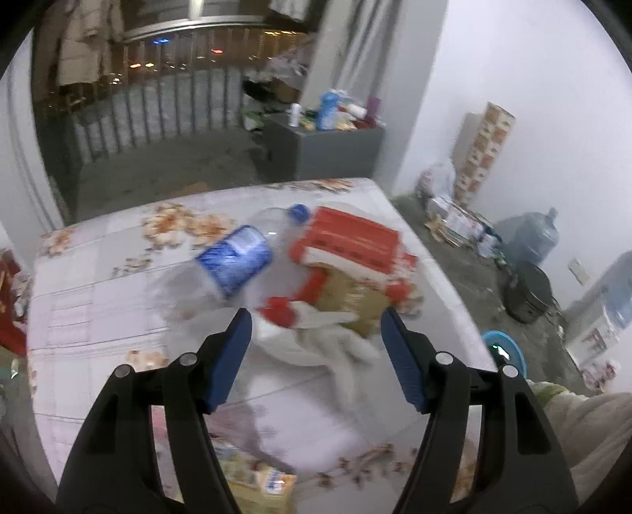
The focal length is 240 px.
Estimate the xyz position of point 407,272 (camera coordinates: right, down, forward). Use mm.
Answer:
(108, 24, 278)

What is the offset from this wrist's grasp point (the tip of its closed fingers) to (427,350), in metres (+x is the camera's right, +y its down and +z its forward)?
(0.042, 0.003, -0.050)

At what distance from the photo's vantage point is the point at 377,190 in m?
0.49

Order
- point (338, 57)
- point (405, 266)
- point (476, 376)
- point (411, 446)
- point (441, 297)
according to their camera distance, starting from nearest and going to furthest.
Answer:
point (476, 376) < point (411, 446) < point (405, 266) < point (441, 297) < point (338, 57)

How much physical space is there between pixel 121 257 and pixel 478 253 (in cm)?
150.6

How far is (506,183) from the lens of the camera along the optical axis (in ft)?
3.84

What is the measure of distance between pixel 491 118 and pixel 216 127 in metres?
2.20

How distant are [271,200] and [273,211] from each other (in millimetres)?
81

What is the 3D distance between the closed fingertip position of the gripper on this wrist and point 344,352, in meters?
0.13

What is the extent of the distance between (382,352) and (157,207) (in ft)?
1.39

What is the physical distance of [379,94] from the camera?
1.20m

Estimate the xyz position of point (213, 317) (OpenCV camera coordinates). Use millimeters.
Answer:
(-121, 76, 259)

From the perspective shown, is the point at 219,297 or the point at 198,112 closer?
the point at 219,297

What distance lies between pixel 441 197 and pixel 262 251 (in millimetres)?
1395

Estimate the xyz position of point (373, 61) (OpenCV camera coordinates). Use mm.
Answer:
(331, -1126, 1081)

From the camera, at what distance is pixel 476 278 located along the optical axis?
40.90 inches

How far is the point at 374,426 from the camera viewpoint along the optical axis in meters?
0.20

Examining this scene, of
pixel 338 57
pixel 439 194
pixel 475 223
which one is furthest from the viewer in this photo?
pixel 439 194

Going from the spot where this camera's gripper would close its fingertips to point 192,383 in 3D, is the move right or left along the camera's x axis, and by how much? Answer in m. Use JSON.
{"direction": "left", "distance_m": 0.041}

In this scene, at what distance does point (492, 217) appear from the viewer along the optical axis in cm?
134.7

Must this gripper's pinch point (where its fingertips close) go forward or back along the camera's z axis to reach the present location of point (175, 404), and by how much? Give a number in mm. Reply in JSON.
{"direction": "back", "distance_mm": 79}

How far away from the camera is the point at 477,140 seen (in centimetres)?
111.8

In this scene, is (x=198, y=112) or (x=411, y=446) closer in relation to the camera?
(x=411, y=446)

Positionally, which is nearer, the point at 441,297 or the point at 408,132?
the point at 441,297

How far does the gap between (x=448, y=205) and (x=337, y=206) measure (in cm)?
114.7

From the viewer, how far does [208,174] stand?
1368mm

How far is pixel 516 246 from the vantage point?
1.06m
